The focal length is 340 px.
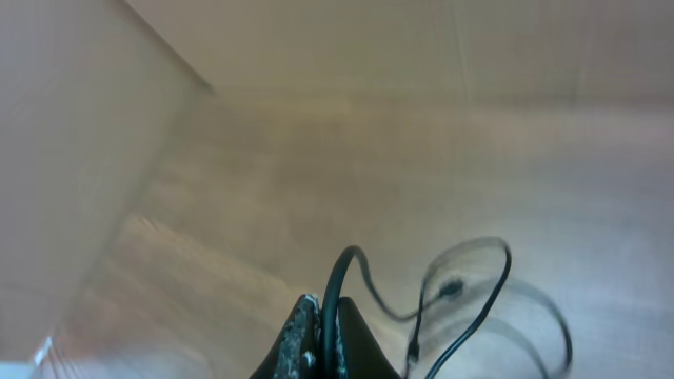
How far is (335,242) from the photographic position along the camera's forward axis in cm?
55.1

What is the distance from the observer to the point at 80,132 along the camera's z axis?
75.0cm

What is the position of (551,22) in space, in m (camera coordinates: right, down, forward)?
(0.253, -0.192, 0.394)

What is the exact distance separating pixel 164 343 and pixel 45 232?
1.251ft

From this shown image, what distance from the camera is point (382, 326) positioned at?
0.459 metres

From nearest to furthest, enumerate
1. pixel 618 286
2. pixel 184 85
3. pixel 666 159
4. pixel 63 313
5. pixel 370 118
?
pixel 618 286 < pixel 666 159 < pixel 370 118 < pixel 63 313 < pixel 184 85

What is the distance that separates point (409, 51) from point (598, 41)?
0.235 m

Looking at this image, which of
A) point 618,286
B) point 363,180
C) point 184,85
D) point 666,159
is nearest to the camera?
point 618,286

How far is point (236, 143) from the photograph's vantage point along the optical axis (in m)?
0.783

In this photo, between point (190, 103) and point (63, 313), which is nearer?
point (63, 313)

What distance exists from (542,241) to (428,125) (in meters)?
0.250

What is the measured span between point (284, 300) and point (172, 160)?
53.1 centimetres

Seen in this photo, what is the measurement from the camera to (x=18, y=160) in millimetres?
672

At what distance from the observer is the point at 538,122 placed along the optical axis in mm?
490

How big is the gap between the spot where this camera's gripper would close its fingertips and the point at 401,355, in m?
0.393

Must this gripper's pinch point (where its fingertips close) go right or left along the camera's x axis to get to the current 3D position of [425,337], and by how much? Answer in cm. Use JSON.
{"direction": "right", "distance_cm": 11.7}

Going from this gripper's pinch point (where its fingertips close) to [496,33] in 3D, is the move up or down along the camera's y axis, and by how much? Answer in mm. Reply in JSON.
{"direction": "up", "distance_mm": 233}

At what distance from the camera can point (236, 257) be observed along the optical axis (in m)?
0.628

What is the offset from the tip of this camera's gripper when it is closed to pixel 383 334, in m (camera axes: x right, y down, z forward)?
(0.067, 0.160, 0.359)

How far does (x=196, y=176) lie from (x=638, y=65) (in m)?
0.795

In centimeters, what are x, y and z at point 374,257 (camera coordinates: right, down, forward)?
(6.0, 10.4, 51.0)

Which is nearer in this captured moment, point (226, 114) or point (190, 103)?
point (226, 114)

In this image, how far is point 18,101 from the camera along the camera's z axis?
657mm

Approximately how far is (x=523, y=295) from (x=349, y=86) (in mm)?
463

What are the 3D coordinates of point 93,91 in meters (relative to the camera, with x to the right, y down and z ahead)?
(-0.539, -0.217, 0.758)

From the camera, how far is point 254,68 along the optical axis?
2.464 feet

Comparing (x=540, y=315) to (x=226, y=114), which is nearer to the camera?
(x=540, y=315)
